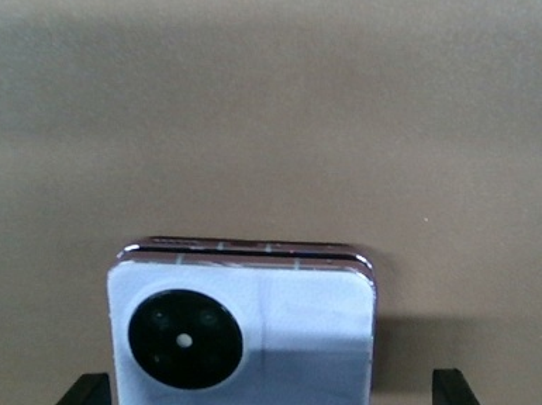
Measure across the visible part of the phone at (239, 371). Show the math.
True size ≈ 6.7 cm
Opposite edges: (116, 366), (369, 378)
Size in pixels = sqrt((369 - 116)^2 + (378 - 366)^2) = 253 px
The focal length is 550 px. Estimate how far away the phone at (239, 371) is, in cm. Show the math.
Depth = focal length * true size / size in pixels = 550 * 6.7 / 253 = 14.6 cm
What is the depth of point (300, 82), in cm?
14.2
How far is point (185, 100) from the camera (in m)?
0.144
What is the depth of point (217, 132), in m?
0.147
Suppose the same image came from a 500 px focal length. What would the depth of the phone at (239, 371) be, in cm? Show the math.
Depth = focal length * true size / size in pixels = 500 * 6.7 / 253 = 13.2 cm
